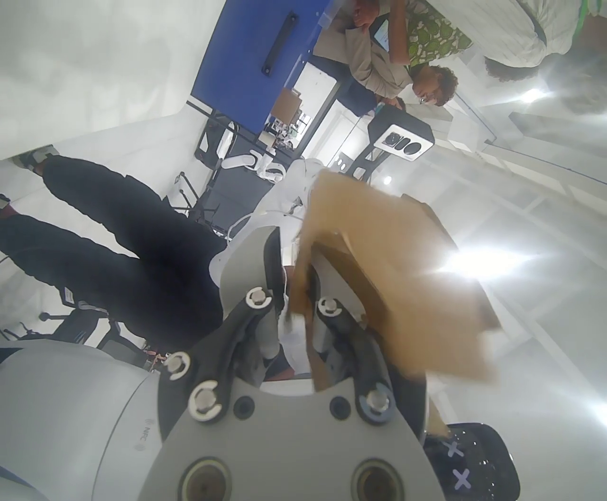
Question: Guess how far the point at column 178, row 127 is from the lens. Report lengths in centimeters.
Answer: The point at column 178, row 127 is at a depth of 212 centimeters.

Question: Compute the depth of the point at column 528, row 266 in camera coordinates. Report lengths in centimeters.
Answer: The point at column 528, row 266 sits 424 centimeters from the camera.

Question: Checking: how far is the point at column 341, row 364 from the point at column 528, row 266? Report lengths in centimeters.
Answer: The vector from the point at column 341, row 364 to the point at column 528, row 266 has a length of 625 centimeters.

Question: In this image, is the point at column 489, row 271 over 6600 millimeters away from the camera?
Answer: No

